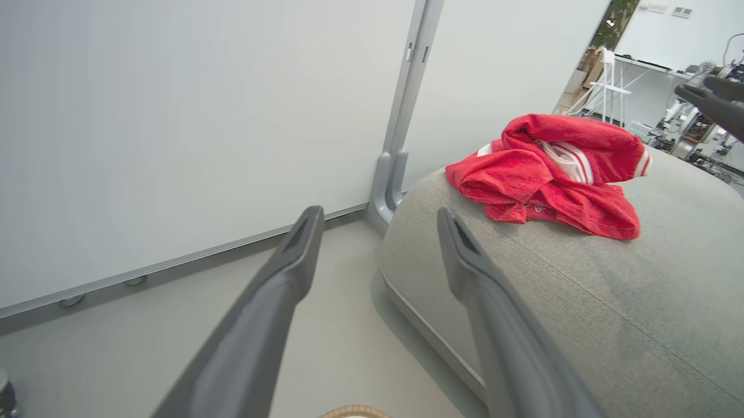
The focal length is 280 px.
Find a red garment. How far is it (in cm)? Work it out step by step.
Pixel: (510, 176)
Opposite edges: (540, 219), (556, 115)
Size in pixels = √((556 − 540)² + (219 − 115)²) = 105 px
Physical size ≈ 14.3 cm
Distance = focal length × physical size ÷ size in pixels = 280 × 14.3 ÷ 105 = 38.1 cm
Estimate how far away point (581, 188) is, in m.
0.371
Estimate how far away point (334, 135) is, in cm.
62.2
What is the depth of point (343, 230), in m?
0.819
